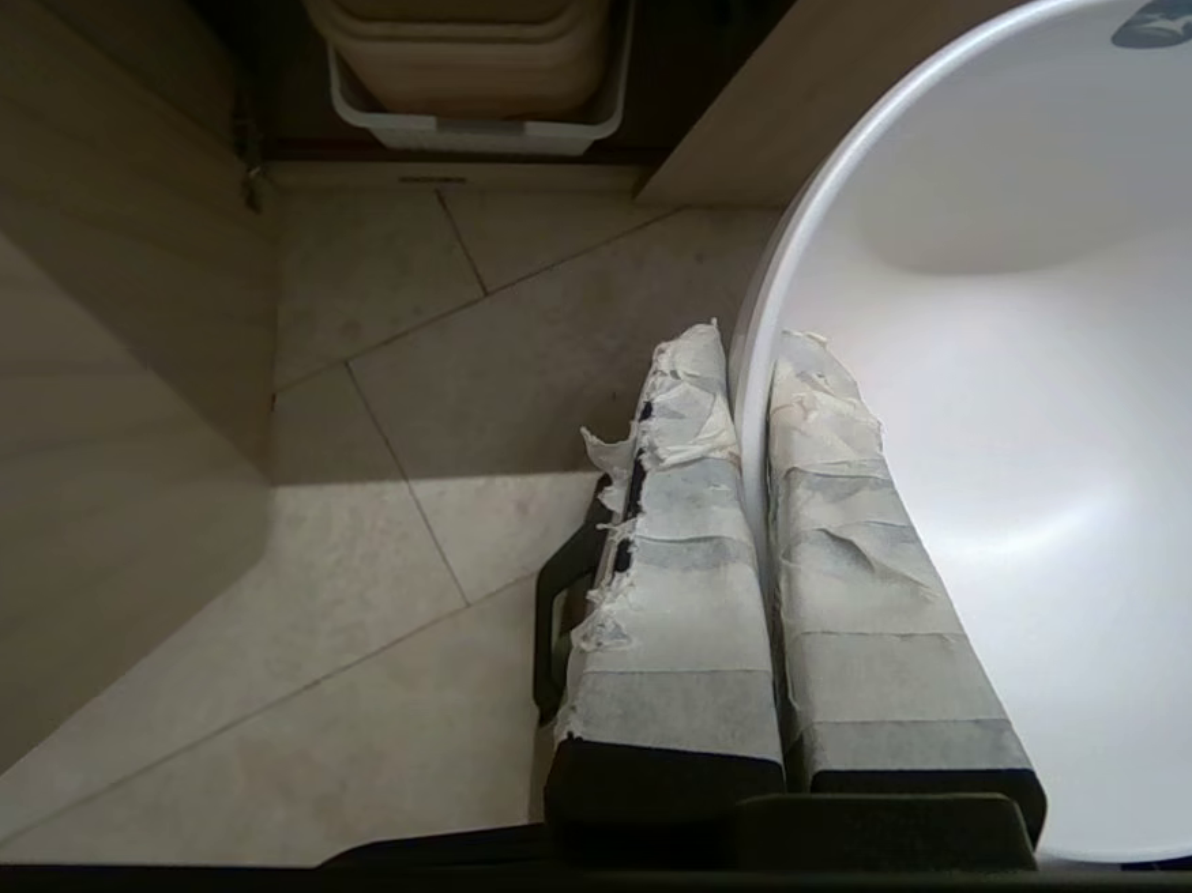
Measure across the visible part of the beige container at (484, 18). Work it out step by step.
Actual size ≈ 23.0 cm
Edge pixels: (306, 7), (608, 26)
Size in pixels = √((608 - 306)² + (26 - 7)²) = 303 px
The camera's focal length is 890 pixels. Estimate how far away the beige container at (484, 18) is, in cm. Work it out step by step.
Depth = focal length × actual size / size in pixels = 890 × 23.0 / 303 = 67.6 cm
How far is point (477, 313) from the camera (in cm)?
106.6
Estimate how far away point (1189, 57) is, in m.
0.104
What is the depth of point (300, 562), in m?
1.047
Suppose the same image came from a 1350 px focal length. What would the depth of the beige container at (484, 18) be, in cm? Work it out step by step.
Depth = focal length × actual size / size in pixels = 1350 × 23.0 / 303 = 102.5 cm
